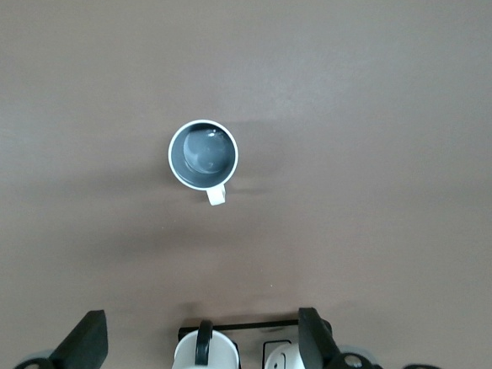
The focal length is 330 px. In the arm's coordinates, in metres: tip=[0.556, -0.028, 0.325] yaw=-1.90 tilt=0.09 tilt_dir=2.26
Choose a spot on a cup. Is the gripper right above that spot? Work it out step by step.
Cup: at (204, 153)
Going straight down, the gripper lands at: (223, 203)
Error right in the image ≈ -0.029 m
Error up in the image ≈ 0.060 m
Image right, in the arm's axes = (cos(yaw), sin(yaw)) = (cos(-1.90), sin(-1.90)) = (-0.323, -0.946)
Image up, in the arm's axes = (-sin(yaw), cos(yaw)) = (0.946, -0.323)
Move = error right × image right + error up × image up = -0.029 × (-0.323, -0.946) + 0.060 × (0.946, -0.323) = (0.066, 0.008) m
Target = tip + move = (0.556, -0.028) + (0.066, 0.008) = (0.622, -0.020) m
Length of the move = √(0.066² + 0.008²) = 0.066 m
Lined up (within 0.02 m)? 0.066 ≥ 0.02, so no
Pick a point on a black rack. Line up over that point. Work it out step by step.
Black rack: at (239, 329)
Going straight down, the gripper lands at: (223, 203)
Error right in the image ≈ 0.021 m
Error up in the image ≈ -0.228 m
Image right, in the arm's axes = (cos(yaw), sin(yaw)) = (cos(-1.90), sin(-1.90)) = (-0.323, -0.946)
Image up, in the arm's axes = (-sin(yaw), cos(yaw)) = (0.946, -0.323)
Move = error right × image right + error up × image up = 0.021 × (-0.323, -0.946) + (-0.228) × (0.946, -0.323) = (-0.222, 0.054) m
Target = tip + move = (0.556, -0.028) + (-0.222, 0.054) = (0.334, 0.026) m
Length of the move = √((-0.222)² + 0.054²) = 0.228 m
Lined up before the move (within 0.02 m)? 0.228 ≥ 0.02, so no
